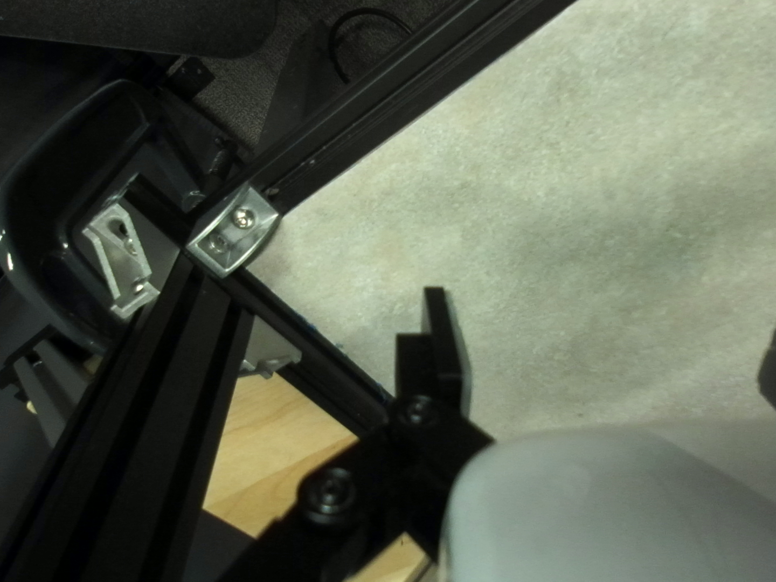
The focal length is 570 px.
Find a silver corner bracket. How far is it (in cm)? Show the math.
Location: (232, 231)
Edge pixels: (202, 264), (264, 198)
Size in the image = √((264 - 202)² + (264 - 198)²) = 91 px
Physical size ≈ 3.5 cm
Depth = focal length × physical size / size in the image = 570 × 3.5 / 91 = 21.9 cm
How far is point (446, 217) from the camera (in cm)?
23.3
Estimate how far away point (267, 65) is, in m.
1.09
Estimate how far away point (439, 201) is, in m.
0.23
